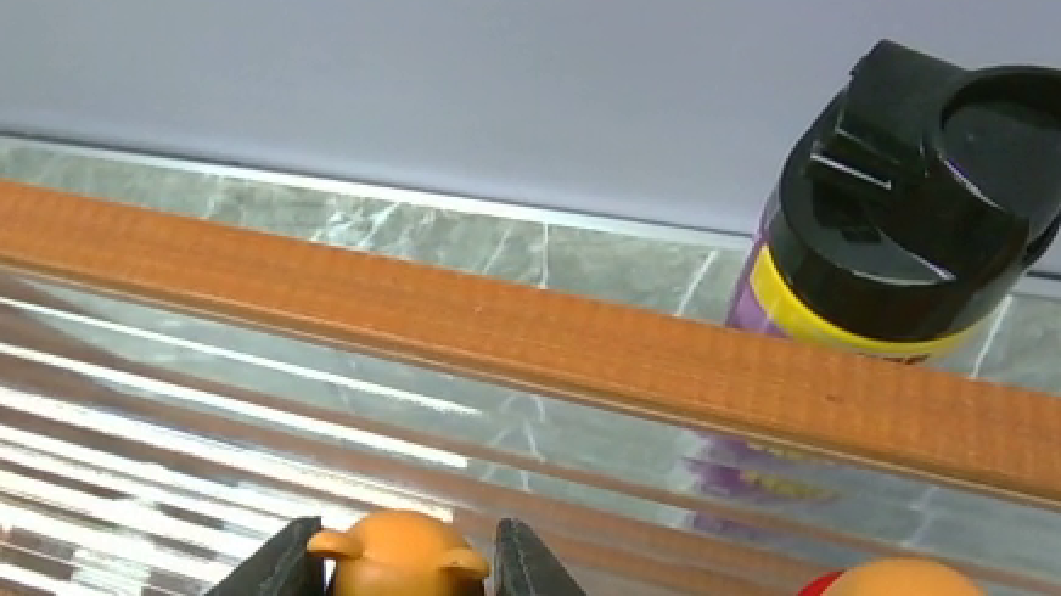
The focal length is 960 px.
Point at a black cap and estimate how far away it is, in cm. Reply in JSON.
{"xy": [923, 188], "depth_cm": 21.2}
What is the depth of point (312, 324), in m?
0.19
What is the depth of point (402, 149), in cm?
52.7
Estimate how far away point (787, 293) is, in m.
0.26
